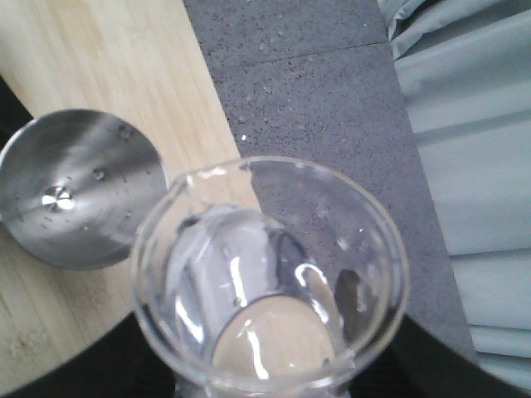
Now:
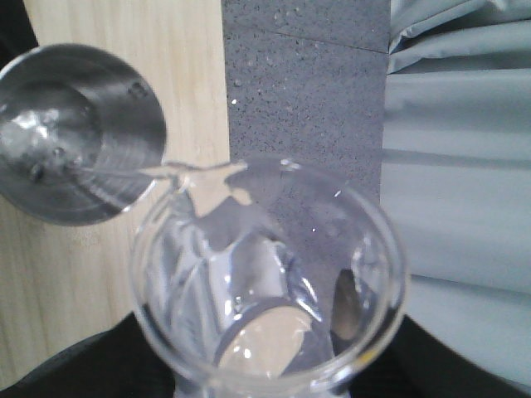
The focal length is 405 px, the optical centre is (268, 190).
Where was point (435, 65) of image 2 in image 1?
[439, 35]
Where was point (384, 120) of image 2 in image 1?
[406, 105]
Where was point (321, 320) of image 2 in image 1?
moved
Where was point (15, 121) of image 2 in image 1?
moved
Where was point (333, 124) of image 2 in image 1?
[351, 127]
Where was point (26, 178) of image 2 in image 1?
moved
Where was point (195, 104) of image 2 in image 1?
[204, 152]
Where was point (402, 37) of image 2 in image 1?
[397, 21]
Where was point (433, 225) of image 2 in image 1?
[492, 194]
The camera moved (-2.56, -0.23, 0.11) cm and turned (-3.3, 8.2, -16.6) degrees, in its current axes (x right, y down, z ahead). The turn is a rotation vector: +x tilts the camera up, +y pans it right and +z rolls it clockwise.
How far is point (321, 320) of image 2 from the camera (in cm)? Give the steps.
In image 1: it moved, so can't triangulate
Depth by eye: about 10.8 cm
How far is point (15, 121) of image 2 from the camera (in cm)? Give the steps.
In image 1: it moved, so can't triangulate
Depth by eye: about 9.7 cm
